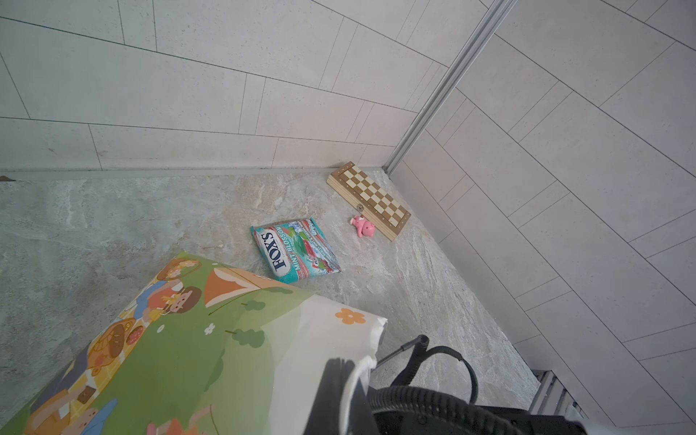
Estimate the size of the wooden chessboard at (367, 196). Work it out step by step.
True span ≈ 24.1 cm
Edge pixels: (337, 169), (402, 228)
Apparent span = √((402 − 337)² + (228 − 169)²) = 88 px
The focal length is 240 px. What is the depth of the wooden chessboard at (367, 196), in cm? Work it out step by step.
Distance = focal length × true span ÷ apparent span = 240 × 24.1 ÷ 88 = 65.7 cm
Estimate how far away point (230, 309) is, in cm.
18.8
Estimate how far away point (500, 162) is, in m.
0.67
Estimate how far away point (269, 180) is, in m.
0.59
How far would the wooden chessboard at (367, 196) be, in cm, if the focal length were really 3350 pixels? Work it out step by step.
Distance = focal length × true span ÷ apparent span = 3350 × 24.1 ÷ 88 = 917.4 cm
